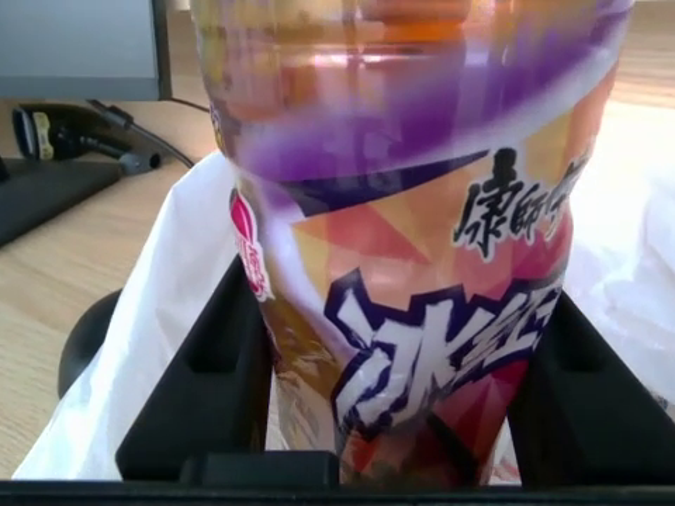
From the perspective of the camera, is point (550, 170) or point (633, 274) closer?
point (550, 170)

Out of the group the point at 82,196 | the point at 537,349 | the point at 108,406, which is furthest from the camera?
the point at 82,196

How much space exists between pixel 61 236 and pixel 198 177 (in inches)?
11.02

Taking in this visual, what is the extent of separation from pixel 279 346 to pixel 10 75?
1.311ft

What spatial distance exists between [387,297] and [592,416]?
3.8cm

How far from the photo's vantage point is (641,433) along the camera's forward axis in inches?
2.65

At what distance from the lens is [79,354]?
0.231m

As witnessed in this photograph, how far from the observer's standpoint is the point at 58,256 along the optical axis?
363 mm

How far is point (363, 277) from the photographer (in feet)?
0.214

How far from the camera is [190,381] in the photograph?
78mm

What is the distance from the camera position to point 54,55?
1.145 ft

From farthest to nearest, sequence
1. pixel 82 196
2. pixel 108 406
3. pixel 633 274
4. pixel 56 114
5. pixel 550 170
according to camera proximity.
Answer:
1. pixel 56 114
2. pixel 82 196
3. pixel 633 274
4. pixel 108 406
5. pixel 550 170

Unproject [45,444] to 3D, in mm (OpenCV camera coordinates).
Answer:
(-80, 53, 128)

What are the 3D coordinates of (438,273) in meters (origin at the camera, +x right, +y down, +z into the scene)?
(0.014, 0.003, 0.064)

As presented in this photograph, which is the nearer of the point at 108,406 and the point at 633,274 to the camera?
the point at 108,406

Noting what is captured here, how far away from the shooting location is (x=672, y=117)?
0.352 m

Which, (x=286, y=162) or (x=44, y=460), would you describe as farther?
(x=44, y=460)

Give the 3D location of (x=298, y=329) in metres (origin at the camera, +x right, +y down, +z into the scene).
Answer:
(-0.006, 0.013, 0.077)

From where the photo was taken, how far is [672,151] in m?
0.362

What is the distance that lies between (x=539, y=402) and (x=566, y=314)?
0.069 feet

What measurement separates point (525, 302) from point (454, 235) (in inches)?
0.78

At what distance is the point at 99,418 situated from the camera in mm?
123
